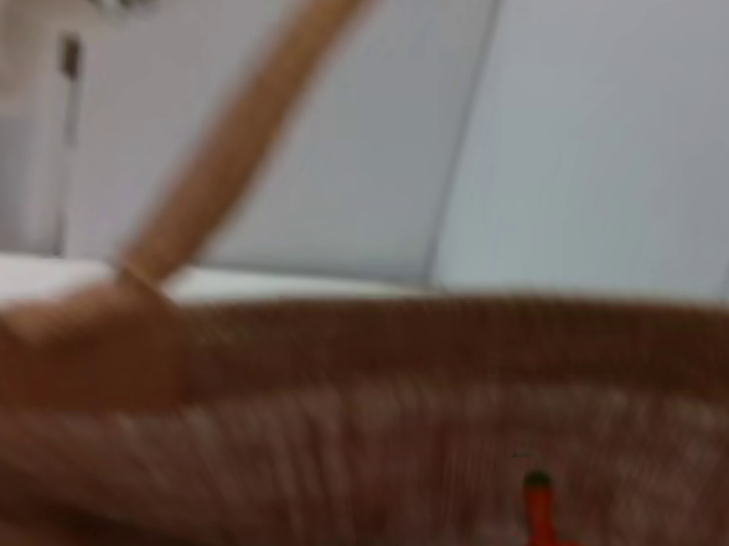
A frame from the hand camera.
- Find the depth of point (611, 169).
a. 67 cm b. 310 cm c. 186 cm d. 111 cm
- a. 67 cm
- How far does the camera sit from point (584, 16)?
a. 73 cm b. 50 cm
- a. 73 cm
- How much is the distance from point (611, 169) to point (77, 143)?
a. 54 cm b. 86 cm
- a. 54 cm
